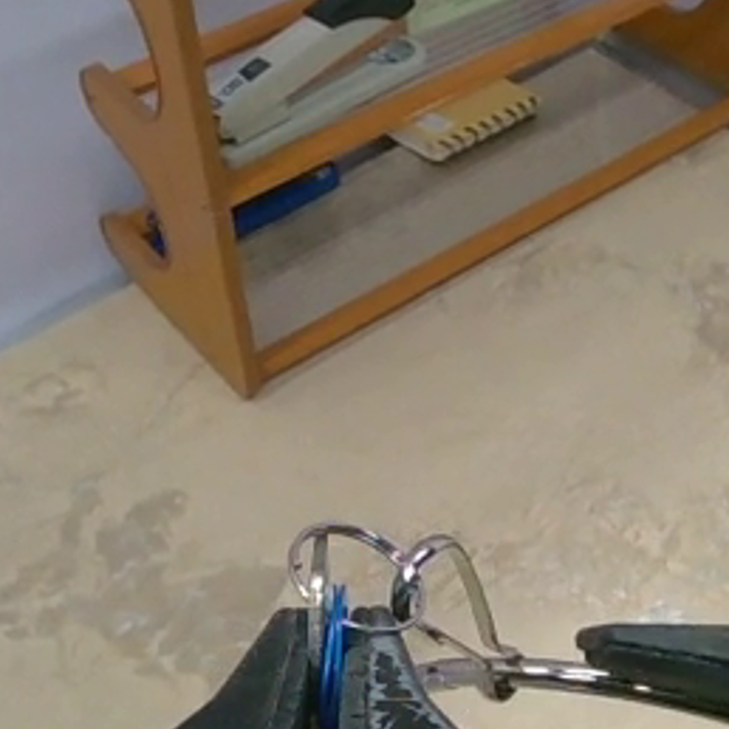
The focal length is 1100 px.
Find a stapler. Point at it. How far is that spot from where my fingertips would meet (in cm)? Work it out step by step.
Where the fingertips would meet: pixel (334, 633), depth ~ 14.8 cm
Stapler: pixel (346, 49), depth ~ 61.2 cm
Forward = object depth - fingertip depth = 61.2 - 14.8 = 46.4 cm
Right of the fingertips ~ -1.9 cm
Down from the fingertips ~ -24.7 cm
Total distance = sqrt(forward**2 + right**2 + down**2) = sqrt(46.4**2 + (-1.9)**2 + (-24.7)**2) = 52.6 cm
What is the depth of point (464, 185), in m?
0.82
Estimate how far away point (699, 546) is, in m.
0.61
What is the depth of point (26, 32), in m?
0.66
